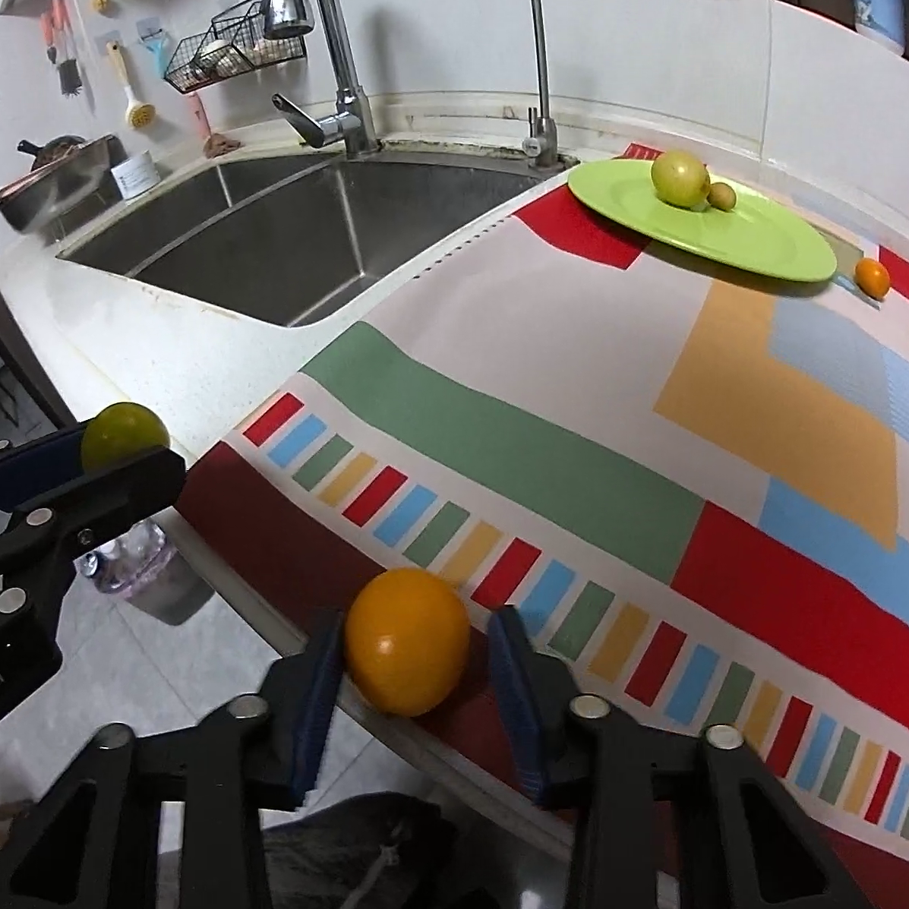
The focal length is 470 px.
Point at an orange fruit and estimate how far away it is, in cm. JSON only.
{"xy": [408, 640], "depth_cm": 10.3}
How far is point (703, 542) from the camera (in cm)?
13.5
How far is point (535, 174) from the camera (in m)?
0.394
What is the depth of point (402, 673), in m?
0.101
